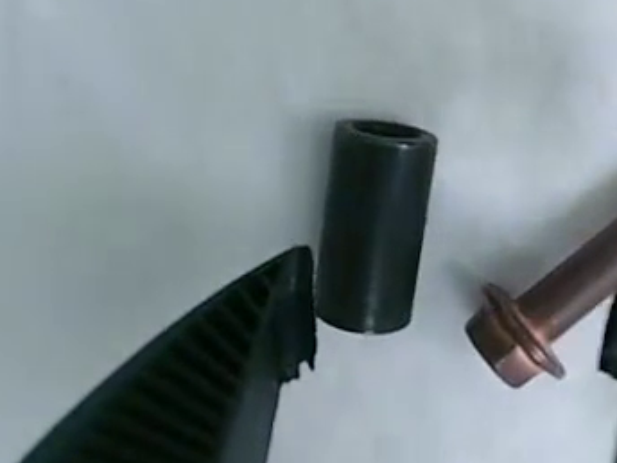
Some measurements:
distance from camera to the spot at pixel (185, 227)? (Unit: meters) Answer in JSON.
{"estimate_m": 0.154}
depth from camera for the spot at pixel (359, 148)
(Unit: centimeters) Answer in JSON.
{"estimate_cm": 13.3}
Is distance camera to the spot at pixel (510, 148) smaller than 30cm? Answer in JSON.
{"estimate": true}
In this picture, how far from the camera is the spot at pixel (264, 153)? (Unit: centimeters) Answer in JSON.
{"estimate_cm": 14.8}
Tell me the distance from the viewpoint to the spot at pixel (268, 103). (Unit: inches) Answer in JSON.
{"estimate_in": 5.7}
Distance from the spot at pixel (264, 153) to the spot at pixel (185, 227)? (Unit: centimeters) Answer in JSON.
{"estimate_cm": 2.1}
